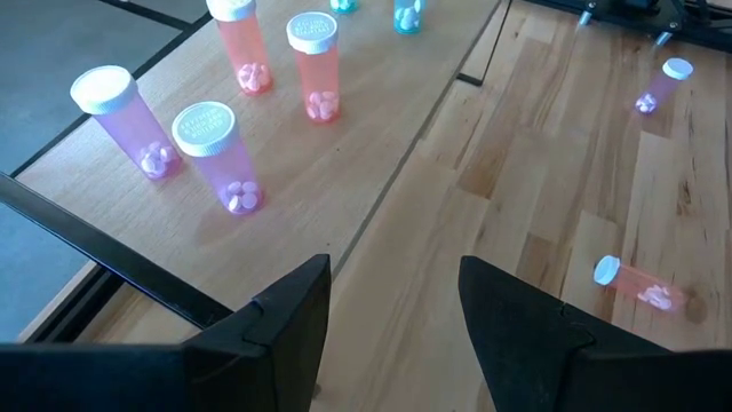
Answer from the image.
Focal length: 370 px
Prompt: Let me check the distance from point (310,60) to point (18,288). Use meters.
Response: 1.510 meters

Prompt: Let me check the distance from point (149,128) to point (289,218). Use meters.
Response: 0.087 meters

Prompt: Let me check the distance from point (620,341) to point (627,32). Use meters.
Response: 0.634 meters

Prompt: What depth would a depth sensor at the camera report for point (620,341) (meters)?
Response: 0.061 meters

Prompt: How far away does point (18,288) sit from the point where this was shot (meters)?
Response: 1.181 meters

Prompt: What's the depth to point (487,226) (meters)?
Response: 0.367 meters

